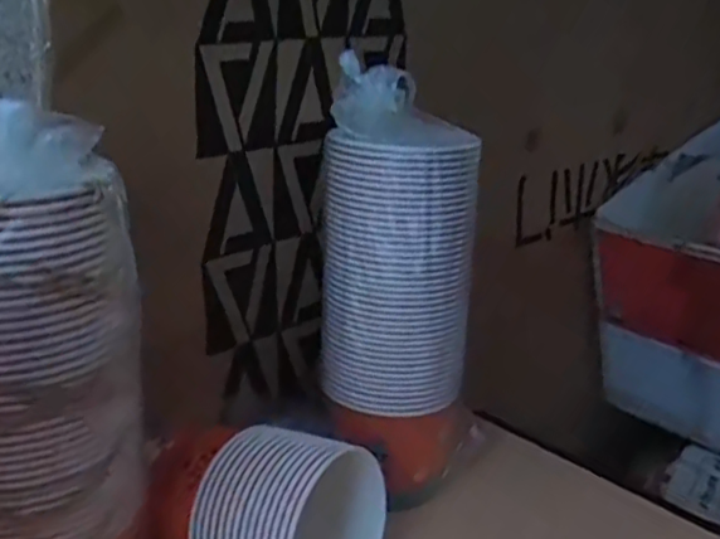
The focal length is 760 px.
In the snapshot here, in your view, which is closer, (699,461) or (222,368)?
(222,368)

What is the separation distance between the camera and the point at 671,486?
1348mm

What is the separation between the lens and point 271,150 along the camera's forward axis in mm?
821

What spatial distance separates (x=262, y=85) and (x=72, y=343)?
1.163 feet

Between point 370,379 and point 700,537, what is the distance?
42.9 centimetres

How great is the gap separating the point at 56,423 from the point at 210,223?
289mm

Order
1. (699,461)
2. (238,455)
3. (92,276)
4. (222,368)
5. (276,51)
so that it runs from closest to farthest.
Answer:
1. (92,276)
2. (238,455)
3. (276,51)
4. (222,368)
5. (699,461)

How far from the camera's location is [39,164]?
514 millimetres

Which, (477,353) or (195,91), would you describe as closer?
(195,91)

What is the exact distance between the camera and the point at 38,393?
1.807 feet

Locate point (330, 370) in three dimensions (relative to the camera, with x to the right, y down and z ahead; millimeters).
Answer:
(-34, 116, 868)

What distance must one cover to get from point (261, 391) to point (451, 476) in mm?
249

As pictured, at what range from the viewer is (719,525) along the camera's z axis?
4.003 feet

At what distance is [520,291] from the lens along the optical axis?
1.388 meters

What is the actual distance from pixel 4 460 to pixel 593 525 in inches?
24.38

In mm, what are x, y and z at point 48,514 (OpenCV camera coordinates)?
(-236, 185, 573)

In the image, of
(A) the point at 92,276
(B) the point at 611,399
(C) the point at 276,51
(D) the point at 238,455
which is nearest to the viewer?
(A) the point at 92,276

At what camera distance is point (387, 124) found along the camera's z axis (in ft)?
2.468

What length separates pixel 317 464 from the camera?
0.689m

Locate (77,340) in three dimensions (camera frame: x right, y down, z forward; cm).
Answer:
(-20.6, 5.2, 55.0)

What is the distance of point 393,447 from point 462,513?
116mm

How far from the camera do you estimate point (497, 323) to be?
1.456 metres

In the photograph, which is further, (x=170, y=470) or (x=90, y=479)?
(x=170, y=470)
